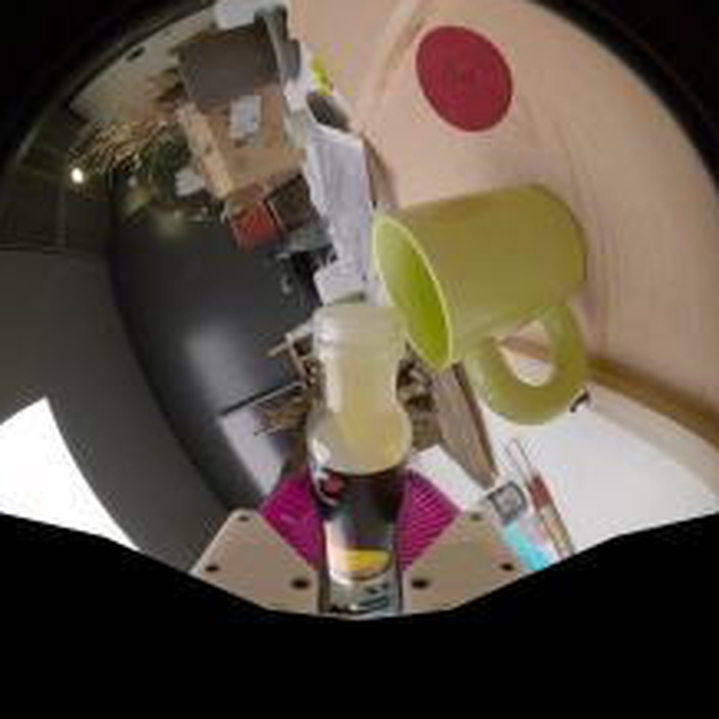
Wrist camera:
Question: Tell which is farther away: the surface at 156,552 or the surface at 334,130.
Answer: surface at 156,552

Question: Is it more than 5 cm from the camera to the surface at 572,229? Reply YES or NO.
Answer: YES

Question: The surface at 153,499 and the surface at 338,493: which one is nearer to the camera?
Answer: surface at 338,493

Question: Need to know the nearer one: the surface at 202,361 or the surface at 328,189.
Answer: surface at 328,189

Question: Between the surface at 202,361 and the surface at 334,130, how far is it? Report lengths in centimeters.
Answer: 238.6

